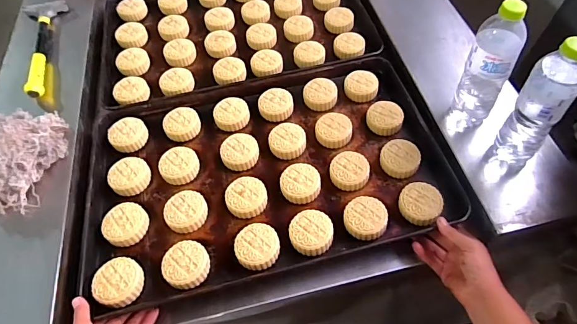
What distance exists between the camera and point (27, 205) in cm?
66.4

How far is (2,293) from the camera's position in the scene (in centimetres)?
61.1

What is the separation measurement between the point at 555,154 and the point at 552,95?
0.20 metres

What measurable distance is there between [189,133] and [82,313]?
340mm

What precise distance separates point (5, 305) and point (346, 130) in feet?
1.96

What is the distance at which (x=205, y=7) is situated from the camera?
0.97 meters

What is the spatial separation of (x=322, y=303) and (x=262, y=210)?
0.25m

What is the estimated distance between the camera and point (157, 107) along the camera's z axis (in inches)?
31.19

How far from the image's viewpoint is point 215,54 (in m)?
0.87

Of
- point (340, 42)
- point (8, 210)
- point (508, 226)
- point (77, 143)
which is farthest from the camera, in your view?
point (340, 42)

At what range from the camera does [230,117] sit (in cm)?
74.8

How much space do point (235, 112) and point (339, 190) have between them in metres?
0.25

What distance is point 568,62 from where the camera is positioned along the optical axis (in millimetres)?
462

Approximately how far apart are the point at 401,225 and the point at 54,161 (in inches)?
23.90

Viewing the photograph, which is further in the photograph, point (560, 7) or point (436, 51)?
point (560, 7)

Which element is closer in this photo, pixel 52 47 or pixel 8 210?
pixel 8 210

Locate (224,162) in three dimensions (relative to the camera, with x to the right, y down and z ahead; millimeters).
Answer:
(-113, 1, 700)

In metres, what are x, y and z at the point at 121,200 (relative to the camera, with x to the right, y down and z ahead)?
(-0.289, 0.066, 0.696)

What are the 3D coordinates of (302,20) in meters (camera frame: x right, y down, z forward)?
(0.032, -0.324, 0.885)

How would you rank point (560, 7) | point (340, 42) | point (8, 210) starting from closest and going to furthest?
point (8, 210) < point (340, 42) < point (560, 7)

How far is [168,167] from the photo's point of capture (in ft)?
2.28

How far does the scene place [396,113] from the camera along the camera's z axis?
0.72 meters
